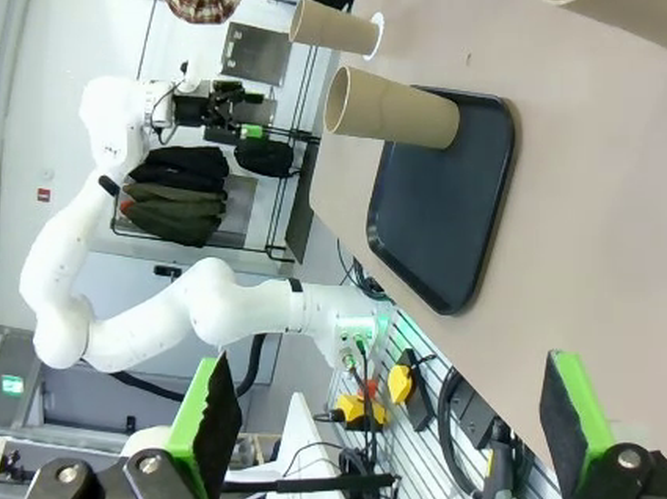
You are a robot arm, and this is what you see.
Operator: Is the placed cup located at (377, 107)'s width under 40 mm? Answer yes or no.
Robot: No.
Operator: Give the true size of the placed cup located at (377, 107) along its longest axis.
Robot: 174 mm.
